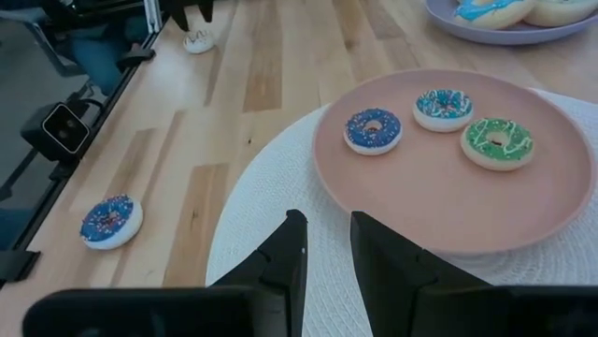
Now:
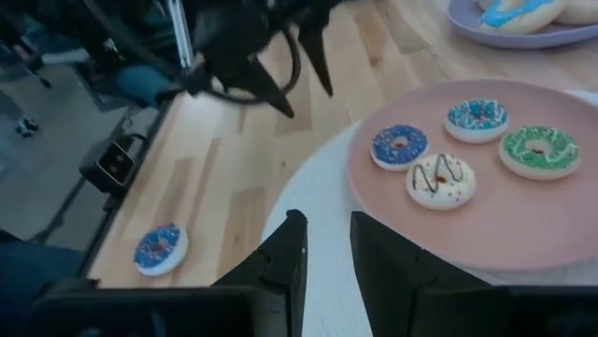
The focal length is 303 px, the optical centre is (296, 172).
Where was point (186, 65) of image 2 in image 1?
[153, 30]
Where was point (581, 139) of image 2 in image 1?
[536, 135]
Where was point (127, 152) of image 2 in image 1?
[80, 118]
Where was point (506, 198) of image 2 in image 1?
[464, 187]
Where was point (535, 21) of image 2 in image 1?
[506, 17]
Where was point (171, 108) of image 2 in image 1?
[134, 75]
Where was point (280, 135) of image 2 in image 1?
[248, 112]
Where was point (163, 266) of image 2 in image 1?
[113, 240]
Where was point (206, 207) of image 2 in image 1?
[165, 181]
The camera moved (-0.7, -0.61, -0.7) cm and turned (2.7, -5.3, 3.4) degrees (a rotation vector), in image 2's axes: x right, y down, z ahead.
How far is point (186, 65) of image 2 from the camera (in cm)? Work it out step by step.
In image 1: (153, 30)
Lens distortion: small
With the camera's turn undone = (153, 30) rotated by (-2.7, 5.3, -3.4) degrees = (181, 59)
Disparity in y = 59 - 65 = -6 px, too small to triangulate
Estimated depth: about 59.2 cm
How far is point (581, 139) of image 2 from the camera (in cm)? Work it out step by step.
In image 1: (536, 135)
Lens distortion: small
With the camera's turn undone = (536, 135) rotated by (-2.7, 5.3, -3.4) degrees = (581, 131)
Disparity in y = 131 - 139 = -8 px, too small to triangulate
Estimated depth: about 22.7 cm
